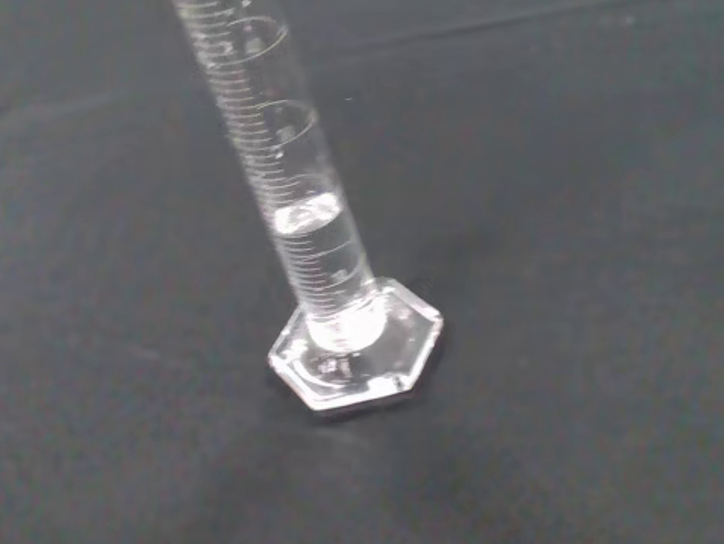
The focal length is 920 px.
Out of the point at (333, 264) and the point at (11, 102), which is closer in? The point at (333, 264).
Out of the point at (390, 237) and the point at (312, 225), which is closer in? The point at (312, 225).
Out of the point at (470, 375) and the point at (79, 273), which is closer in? The point at (470, 375).
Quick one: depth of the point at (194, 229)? 16.2 in.
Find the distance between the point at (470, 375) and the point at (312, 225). 3.0 in.
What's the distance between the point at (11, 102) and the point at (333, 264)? 13.6 in.
